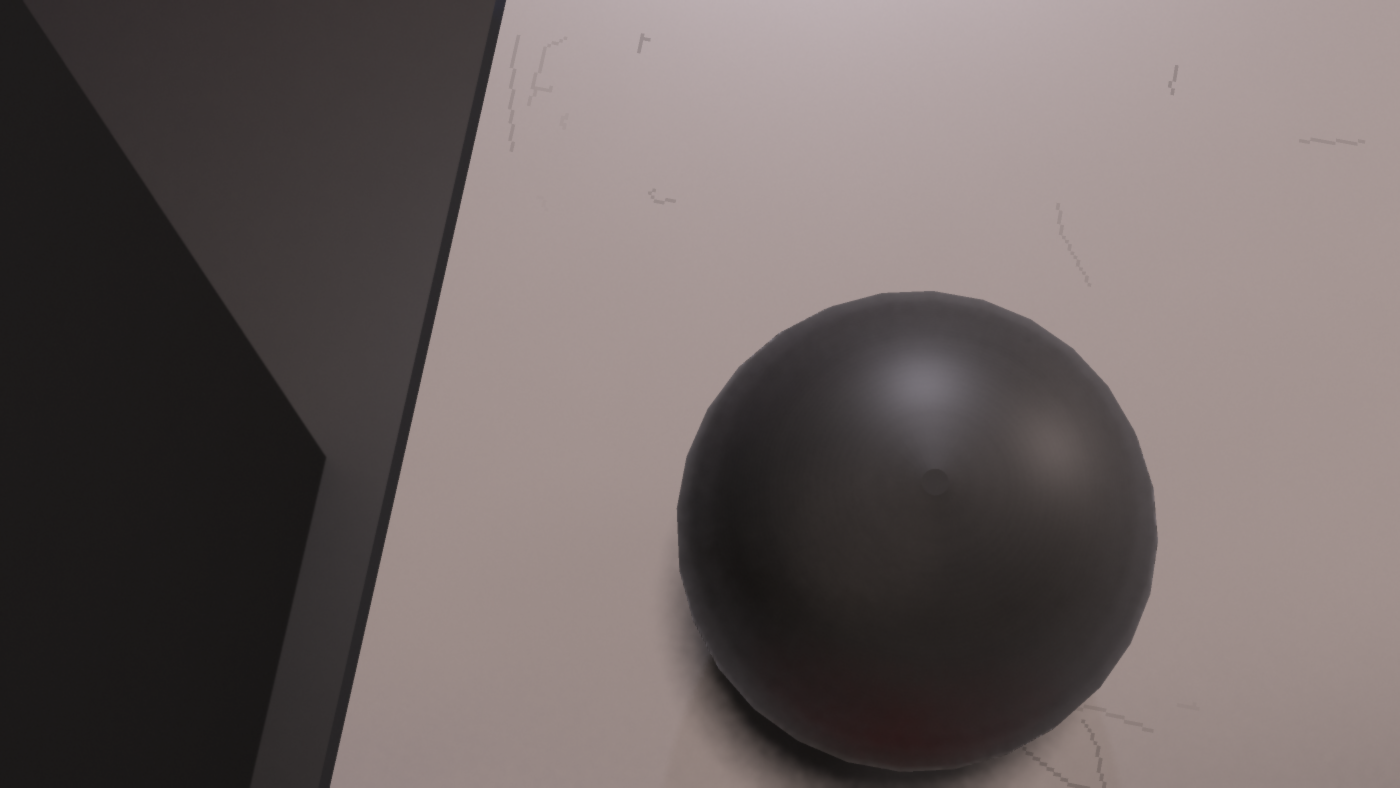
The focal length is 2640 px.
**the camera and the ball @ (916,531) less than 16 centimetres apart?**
Nope.

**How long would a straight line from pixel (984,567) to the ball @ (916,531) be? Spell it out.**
One centimetre.

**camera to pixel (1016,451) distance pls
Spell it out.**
Thirty-four centimetres.

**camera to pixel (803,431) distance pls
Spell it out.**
Thirty-four centimetres.

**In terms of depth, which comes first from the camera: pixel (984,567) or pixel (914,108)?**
Pixel (984,567).

